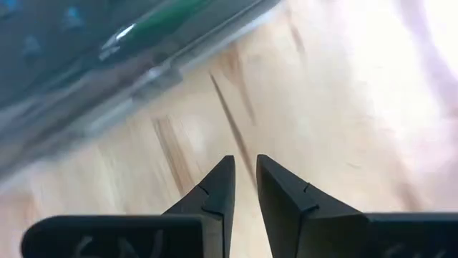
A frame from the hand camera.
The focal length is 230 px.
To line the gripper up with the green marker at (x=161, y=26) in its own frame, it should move 5.2 centimeters to the left and 6.5 centimeters up.
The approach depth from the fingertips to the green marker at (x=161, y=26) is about 6.0 centimeters.
